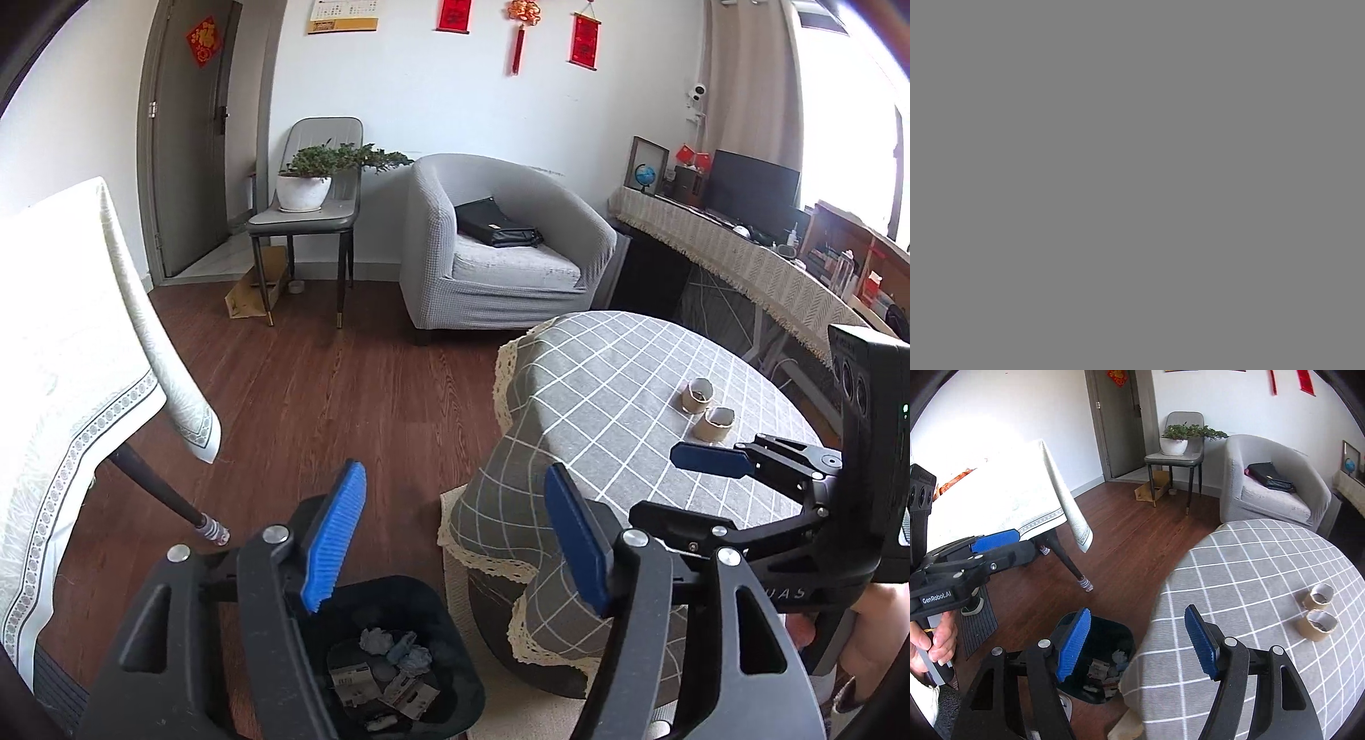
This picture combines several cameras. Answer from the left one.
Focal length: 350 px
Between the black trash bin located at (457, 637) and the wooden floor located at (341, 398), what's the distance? 0.800 metres
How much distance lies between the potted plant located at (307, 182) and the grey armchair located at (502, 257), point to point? 0.754 metres
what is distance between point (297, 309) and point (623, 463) 1.437 metres
